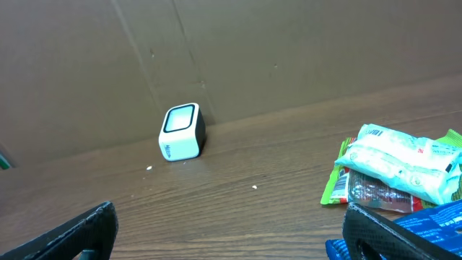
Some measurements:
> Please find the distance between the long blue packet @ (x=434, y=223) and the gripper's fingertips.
20.5 cm.
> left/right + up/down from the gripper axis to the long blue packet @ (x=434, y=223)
17.3 cm right, then 8.3 cm down.
